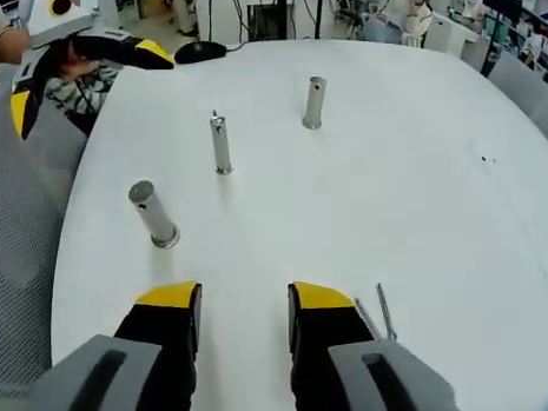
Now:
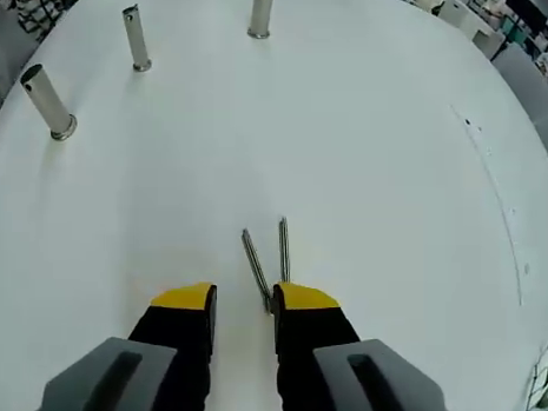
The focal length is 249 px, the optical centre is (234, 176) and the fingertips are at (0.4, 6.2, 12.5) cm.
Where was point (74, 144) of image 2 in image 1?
[181, 250]
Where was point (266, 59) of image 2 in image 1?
[324, 147]
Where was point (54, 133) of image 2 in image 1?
[158, 241]
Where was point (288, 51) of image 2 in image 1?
[340, 136]
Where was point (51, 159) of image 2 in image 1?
[160, 267]
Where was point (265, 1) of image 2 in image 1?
[319, 96]
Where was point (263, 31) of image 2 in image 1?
[317, 121]
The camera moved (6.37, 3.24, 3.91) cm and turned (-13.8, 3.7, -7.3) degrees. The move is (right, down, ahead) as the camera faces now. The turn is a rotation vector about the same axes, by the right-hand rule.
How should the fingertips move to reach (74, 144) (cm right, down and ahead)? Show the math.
Same point in image 1: (181, 250)
Lens distortion: too large to triangulate
Depth ≈ 16.4 cm
Right of the camera ≈ -12.4 cm
Down from the camera ≈ -2.5 cm
Offset = (right, down, depth) - fingertips = (-12.4, -2.5, 16.4) - (0.4, 6.2, 12.5) = (-12.8, -8.7, 3.9) cm
Between the fingers? no
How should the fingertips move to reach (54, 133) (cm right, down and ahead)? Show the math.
Same point in image 1: (158, 241)
Lens distortion: too large to triangulate
Depth ≈ 16.0 cm
Right of the camera ≈ -14.4 cm
Down from the camera ≈ -3.4 cm
Offset = (right, down, depth) - fingertips = (-14.4, -3.4, 16.0) - (0.4, 6.2, 12.5) = (-14.8, -9.6, 3.5) cm
Between the fingers? no
